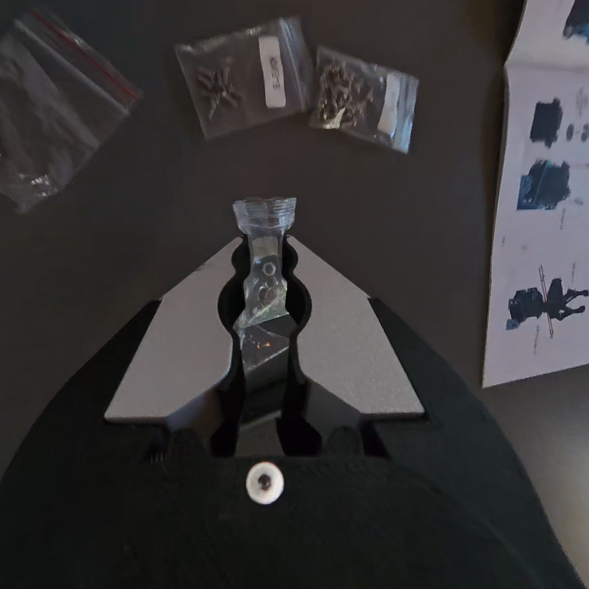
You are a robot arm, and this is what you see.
Q1. The printed instruction sheet located at (563, 175) is how far from the camera? Answer in metres. Digits only.
A1. 0.219

Q2. Tell me how far into the scene the point at (474, 222) sits, measured from the camera. Answer in metres. Digits only.
A2. 0.204

Q3. How distant is the point at (474, 222) from the printed instruction sheet located at (563, 175)? Answer in metres. Digits only.
A3. 0.077

Q4. Could you tell me how far apart the point at (475, 58) and the point at (532, 32) really are? Answer in metres. Digits only.
A4. 0.036

Q5. Quick one: the point at (316, 439) nearer the lens than the point at (536, 242)?
A5. Yes

Q6. If I'm looking through this camera, how far away is the point at (475, 58)? Answer in metres. Digits only.
A6. 0.177

